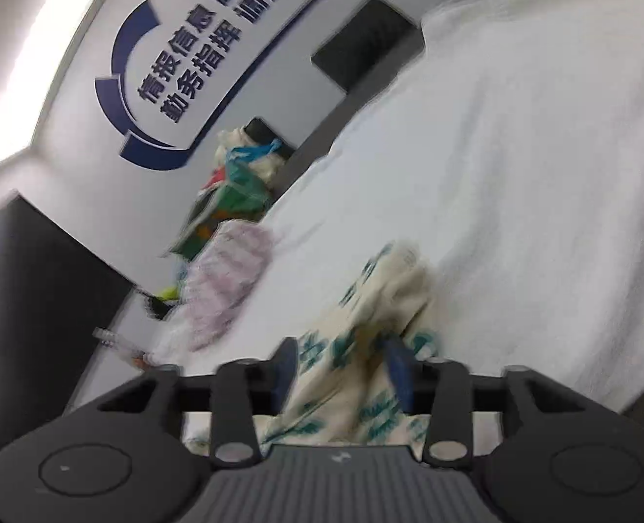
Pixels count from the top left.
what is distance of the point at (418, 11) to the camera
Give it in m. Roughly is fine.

2.1 metres

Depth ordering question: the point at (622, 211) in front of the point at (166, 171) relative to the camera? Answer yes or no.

Yes

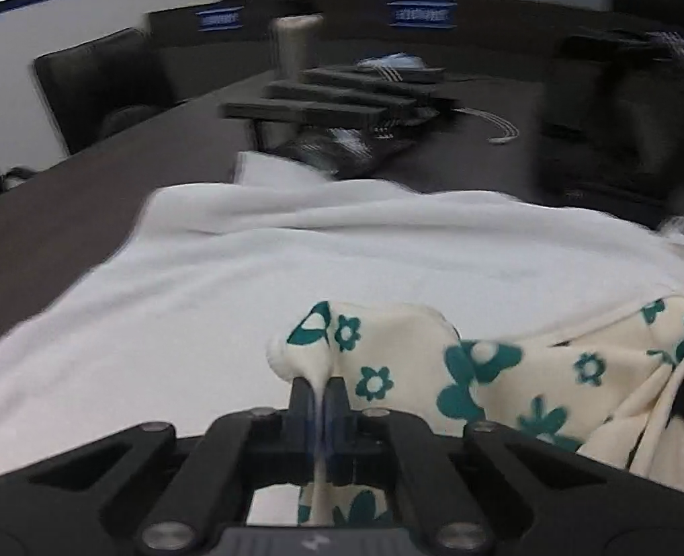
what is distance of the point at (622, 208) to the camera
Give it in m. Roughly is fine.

0.6 metres

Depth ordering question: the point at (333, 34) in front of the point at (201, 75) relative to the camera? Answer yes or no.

Yes

